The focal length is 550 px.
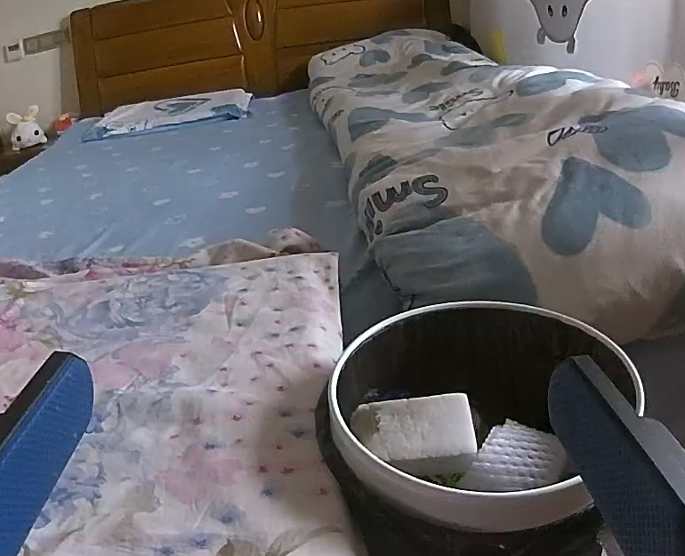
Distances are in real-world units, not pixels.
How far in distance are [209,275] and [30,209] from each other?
0.888 meters

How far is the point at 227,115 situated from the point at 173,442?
1.826m

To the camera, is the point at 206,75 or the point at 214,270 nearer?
the point at 214,270

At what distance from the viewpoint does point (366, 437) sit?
1.125ft

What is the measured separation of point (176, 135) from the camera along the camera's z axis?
5.888 ft

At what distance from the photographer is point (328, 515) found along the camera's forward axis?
280 mm

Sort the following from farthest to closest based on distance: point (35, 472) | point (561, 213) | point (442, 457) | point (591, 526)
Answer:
1. point (561, 213)
2. point (442, 457)
3. point (591, 526)
4. point (35, 472)

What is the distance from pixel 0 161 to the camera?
209.4 cm

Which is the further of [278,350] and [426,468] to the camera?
[278,350]

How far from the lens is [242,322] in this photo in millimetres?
483

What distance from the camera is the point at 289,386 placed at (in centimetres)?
39.3

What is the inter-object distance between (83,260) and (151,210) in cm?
29.7

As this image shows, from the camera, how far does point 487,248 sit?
51.3cm

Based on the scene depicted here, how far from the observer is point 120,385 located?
16.02 inches

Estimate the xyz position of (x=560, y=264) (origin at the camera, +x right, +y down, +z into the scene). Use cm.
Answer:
(20.0, -0.8, 47.7)

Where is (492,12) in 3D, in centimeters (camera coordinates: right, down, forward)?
(59.1, -99.8, 187.6)

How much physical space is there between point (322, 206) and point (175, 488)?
748mm

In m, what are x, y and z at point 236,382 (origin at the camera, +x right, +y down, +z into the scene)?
(-0.079, 0.079, 0.403)

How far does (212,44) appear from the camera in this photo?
7.415 ft

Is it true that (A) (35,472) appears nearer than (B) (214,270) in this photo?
Yes

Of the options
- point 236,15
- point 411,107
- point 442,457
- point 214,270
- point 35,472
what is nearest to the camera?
point 35,472

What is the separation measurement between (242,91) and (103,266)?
168.7cm

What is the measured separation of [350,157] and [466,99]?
0.381 meters
